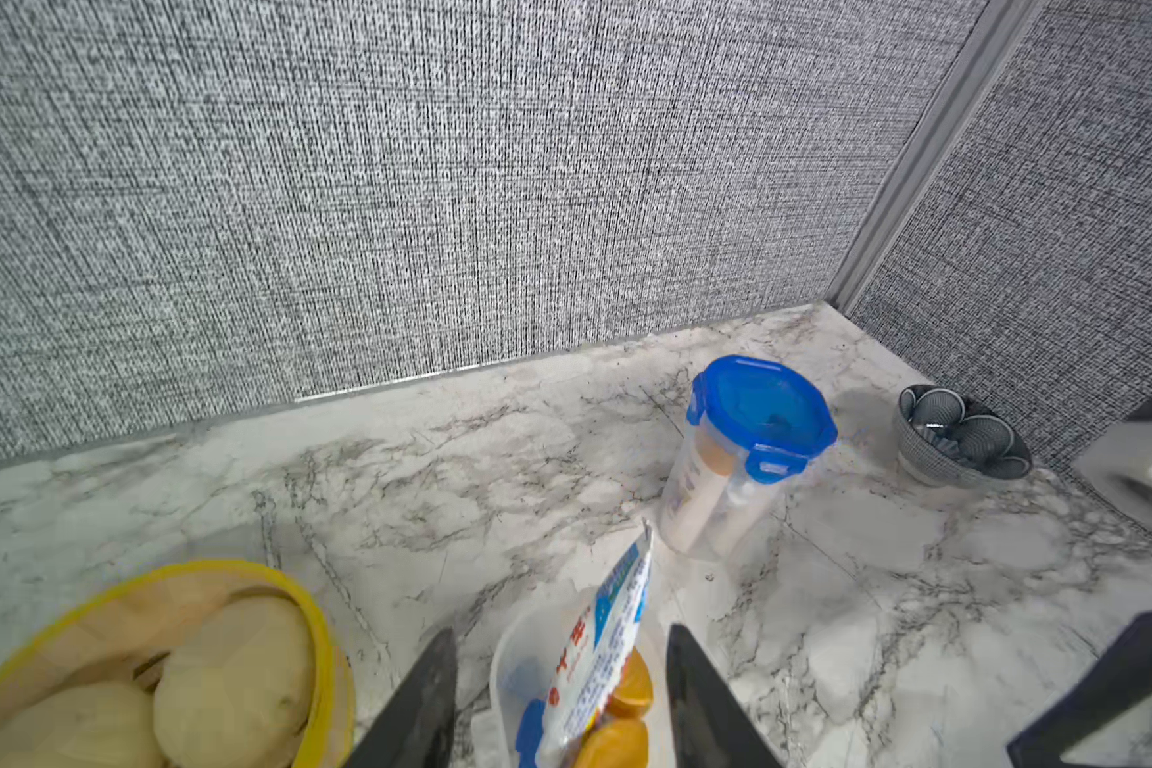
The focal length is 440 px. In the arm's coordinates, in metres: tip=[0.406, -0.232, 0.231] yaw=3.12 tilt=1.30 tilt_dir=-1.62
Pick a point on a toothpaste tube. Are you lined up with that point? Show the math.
Toothpaste tube: at (598, 644)
Spot straight below the gripper: below the image
Gap right in the image ≈ 0.027 m
Gap up in the image ≈ 0.029 m
Image right, in the arm's axes = (cos(yaw), sin(yaw)) = (cos(3.12), sin(3.12)) = (-1.000, 0.022)
Image up, in the arm's axes = (-sin(yaw), cos(yaw)) = (-0.022, -1.000)
Move = gap right · image right + gap up · image up = 0.027 · (-1.000, 0.022) + 0.029 · (-0.022, -1.000) = (-0.028, -0.028) m
Target = tip + move = (0.406, -0.232) + (-0.028, -0.028) = (0.378, -0.260) m
Length of the move = √((-0.028)² + (-0.028)²) = 0.040 m
Lined up (within 0.02 m)? 0.040 ≥ 0.02, so no
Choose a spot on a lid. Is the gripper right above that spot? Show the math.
Lid: at (764, 406)
Spot straight below the gripper: below the image
Gap right in the image ≈ 0.142 m
Gap up in the image ≈ 0.164 m
Image right, in the arm's axes = (cos(yaw), sin(yaw)) = (cos(3.12), sin(3.12)) = (-1.000, 0.022)
Image up, in the arm's axes = (-sin(yaw), cos(yaw)) = (-0.022, -1.000)
Move = gap right · image right + gap up · image up = 0.142 · (-1.000, 0.022) + 0.164 · (-0.022, -1.000) = (-0.146, -0.161) m
Target = tip + move = (0.406, -0.232) + (-0.146, -0.161) = (0.260, -0.393) m
Length of the move = √((-0.146)² + (-0.161)²) = 0.217 m
Lined up (within 0.02 m)? 0.217 ≥ 0.02, so no
